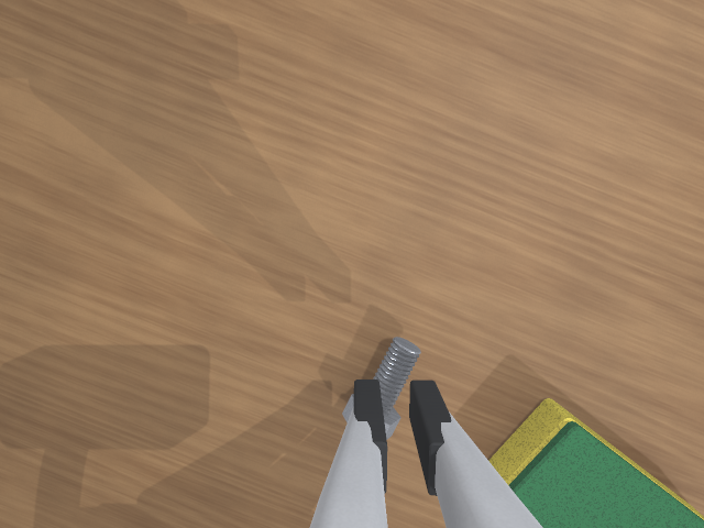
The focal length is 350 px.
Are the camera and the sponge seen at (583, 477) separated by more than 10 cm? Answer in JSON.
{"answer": true}

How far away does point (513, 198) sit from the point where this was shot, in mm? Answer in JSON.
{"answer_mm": 180}

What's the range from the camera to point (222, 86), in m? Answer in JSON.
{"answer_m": 0.179}

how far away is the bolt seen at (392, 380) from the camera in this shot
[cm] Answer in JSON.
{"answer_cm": 17.5}

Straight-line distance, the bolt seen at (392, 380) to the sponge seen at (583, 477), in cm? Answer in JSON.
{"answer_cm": 10.0}

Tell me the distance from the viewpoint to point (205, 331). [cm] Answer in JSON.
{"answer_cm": 19.7}

